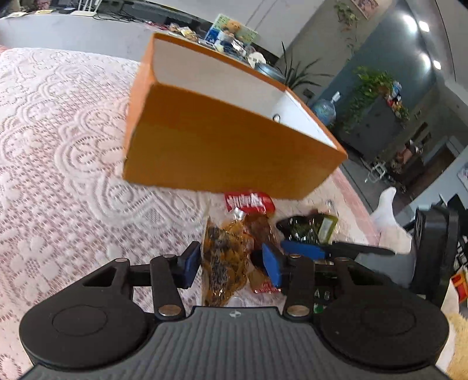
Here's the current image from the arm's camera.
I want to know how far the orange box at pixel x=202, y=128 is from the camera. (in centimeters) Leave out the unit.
17.9
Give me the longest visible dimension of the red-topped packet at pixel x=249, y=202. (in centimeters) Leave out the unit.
6.2
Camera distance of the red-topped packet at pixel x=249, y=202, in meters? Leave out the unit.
0.265
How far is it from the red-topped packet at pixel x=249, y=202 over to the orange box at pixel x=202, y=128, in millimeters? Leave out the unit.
117
